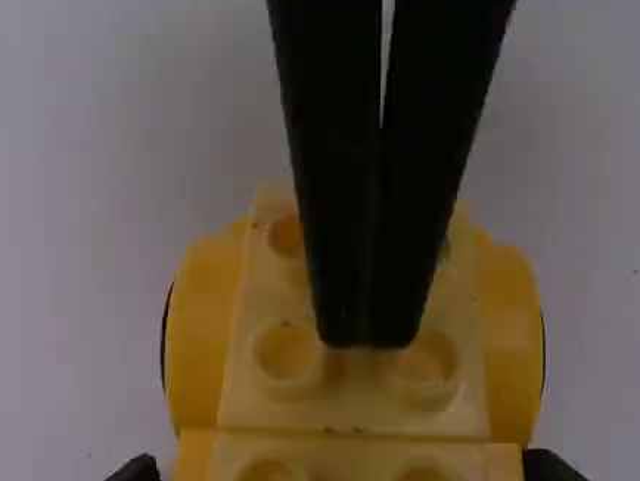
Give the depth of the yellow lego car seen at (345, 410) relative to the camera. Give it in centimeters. Around 6.2 cm.
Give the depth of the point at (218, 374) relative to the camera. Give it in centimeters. Around 7.4 cm.
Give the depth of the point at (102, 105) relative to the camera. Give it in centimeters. Around 15.5 cm.
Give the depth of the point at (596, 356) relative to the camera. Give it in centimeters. Around 11.2 cm.
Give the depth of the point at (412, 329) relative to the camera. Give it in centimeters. Around 5.9 cm.
